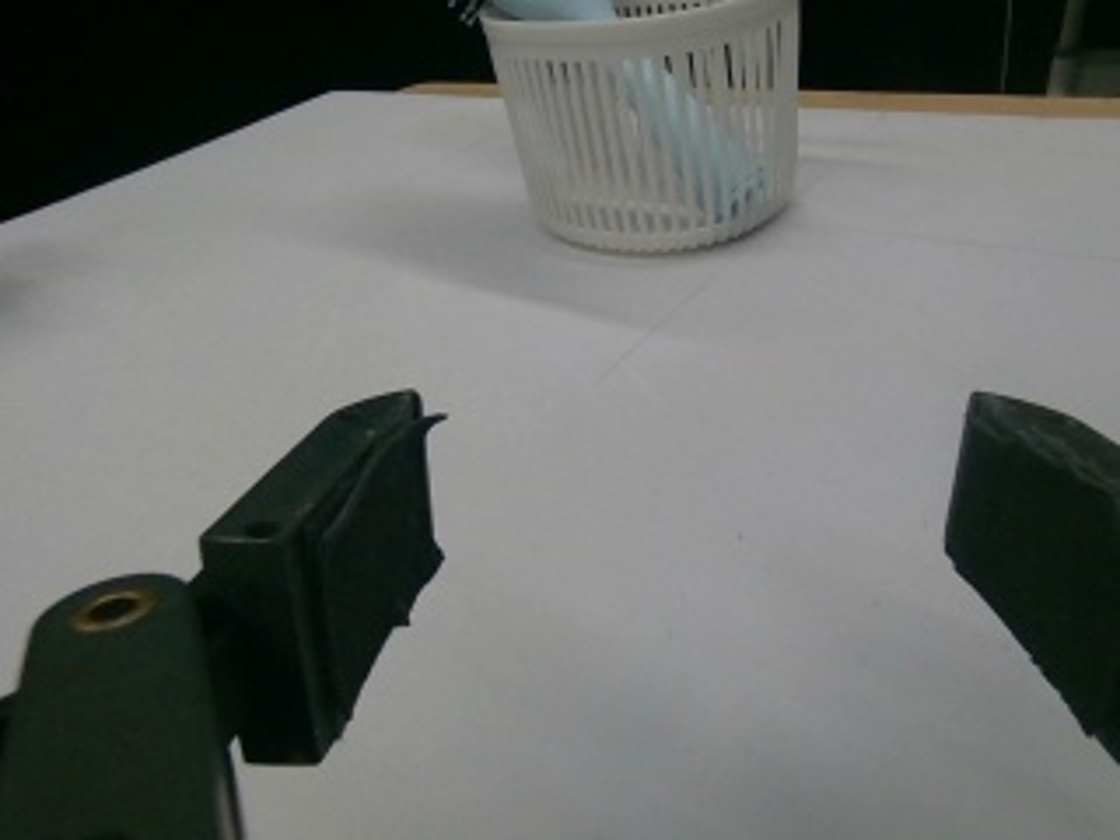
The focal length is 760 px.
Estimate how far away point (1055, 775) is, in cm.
13.7
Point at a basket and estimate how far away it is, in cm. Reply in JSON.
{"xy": [649, 96], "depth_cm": 28.5}
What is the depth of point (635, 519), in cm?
20.2
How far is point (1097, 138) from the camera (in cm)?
35.5
